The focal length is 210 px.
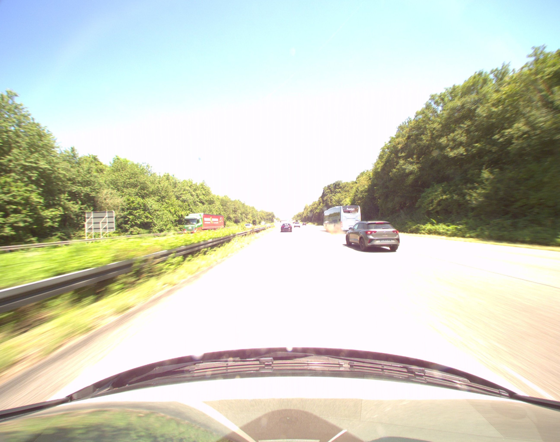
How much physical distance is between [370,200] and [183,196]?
5043 centimetres

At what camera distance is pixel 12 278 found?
114 inches

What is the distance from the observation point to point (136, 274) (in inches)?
201

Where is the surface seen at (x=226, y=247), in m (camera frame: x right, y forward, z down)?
(-3.45, 12.58, 1.64)

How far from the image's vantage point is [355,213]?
2421 centimetres

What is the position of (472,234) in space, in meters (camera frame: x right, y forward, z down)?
(15.06, 16.75, 1.20)

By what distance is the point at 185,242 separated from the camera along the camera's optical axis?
7.53m

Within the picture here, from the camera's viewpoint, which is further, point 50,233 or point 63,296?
point 50,233

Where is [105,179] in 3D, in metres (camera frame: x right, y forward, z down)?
(-31.72, 37.17, -7.05)

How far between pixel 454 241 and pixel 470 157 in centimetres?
1337

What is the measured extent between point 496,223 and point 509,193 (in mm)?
2394

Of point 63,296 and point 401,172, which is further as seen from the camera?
point 401,172

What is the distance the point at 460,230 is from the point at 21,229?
4251 cm

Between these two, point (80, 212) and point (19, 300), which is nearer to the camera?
point (19, 300)

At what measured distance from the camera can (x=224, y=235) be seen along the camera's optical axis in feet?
41.0

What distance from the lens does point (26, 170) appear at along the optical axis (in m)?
24.4

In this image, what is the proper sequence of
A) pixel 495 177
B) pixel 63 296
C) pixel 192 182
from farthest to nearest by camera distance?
pixel 192 182 → pixel 495 177 → pixel 63 296

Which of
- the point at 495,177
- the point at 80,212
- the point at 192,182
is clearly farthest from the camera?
the point at 192,182

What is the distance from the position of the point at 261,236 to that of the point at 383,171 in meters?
27.4

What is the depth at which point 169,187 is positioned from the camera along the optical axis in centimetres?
5501

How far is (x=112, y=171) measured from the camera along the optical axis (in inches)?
1613

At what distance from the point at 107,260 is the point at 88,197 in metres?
39.0

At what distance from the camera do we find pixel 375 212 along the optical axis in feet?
140
